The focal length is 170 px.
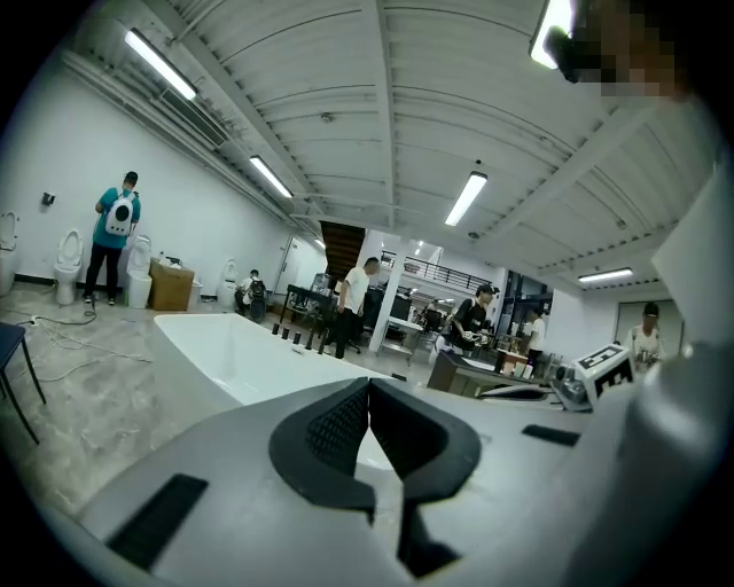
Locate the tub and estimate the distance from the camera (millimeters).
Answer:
(218, 343), 1121 millimeters

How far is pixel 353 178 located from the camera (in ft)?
8.704

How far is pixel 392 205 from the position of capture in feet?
9.258

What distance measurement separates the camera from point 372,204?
11.209 feet

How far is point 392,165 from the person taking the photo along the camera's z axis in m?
1.918

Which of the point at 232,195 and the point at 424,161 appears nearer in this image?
the point at 424,161

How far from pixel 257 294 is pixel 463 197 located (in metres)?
3.897

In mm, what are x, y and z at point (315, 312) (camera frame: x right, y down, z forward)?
(-1203, 447, 4039)

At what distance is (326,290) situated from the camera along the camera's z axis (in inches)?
180.33

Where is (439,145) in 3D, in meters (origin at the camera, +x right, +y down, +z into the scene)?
(0.834, -1.692, 1.522)

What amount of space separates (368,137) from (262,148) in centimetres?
189.3

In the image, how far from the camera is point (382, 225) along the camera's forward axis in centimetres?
380.3

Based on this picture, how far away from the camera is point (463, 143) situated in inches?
54.32

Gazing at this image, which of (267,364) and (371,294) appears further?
(371,294)

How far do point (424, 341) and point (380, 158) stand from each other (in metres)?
4.324

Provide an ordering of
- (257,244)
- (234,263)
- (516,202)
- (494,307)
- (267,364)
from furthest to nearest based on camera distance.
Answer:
(494,307) > (257,244) > (234,263) > (516,202) > (267,364)

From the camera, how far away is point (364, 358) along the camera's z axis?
10.005 feet

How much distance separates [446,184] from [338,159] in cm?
165.2
